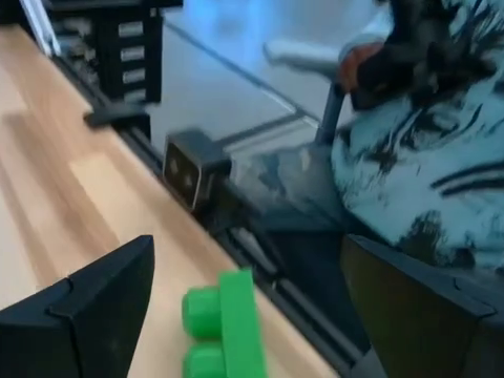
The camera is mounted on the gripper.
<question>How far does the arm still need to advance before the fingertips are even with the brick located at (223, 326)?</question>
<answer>The brick located at (223, 326): 1.3 in.</answer>
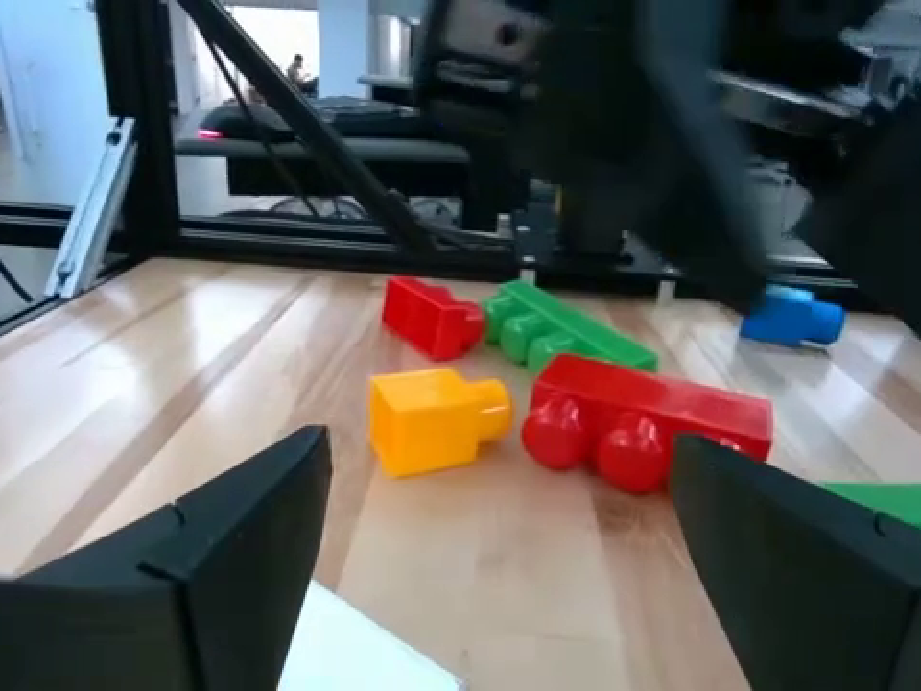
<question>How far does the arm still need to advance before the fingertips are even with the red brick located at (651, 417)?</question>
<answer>The red brick located at (651, 417): 4.8 in.</answer>
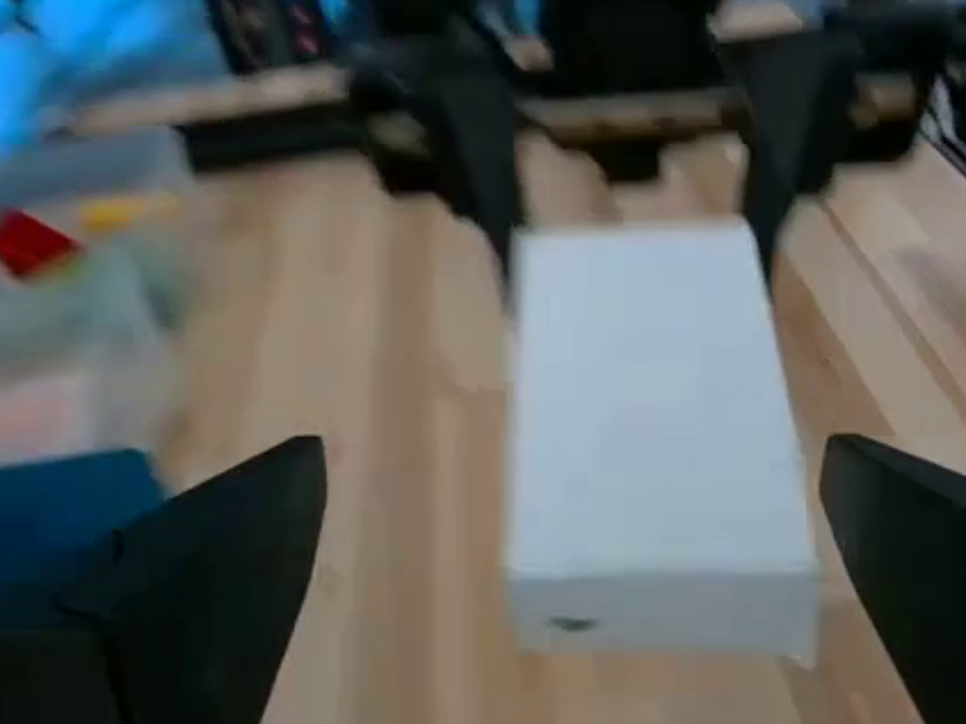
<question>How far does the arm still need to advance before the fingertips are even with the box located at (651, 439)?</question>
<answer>The box located at (651, 439): 1.6 in.</answer>
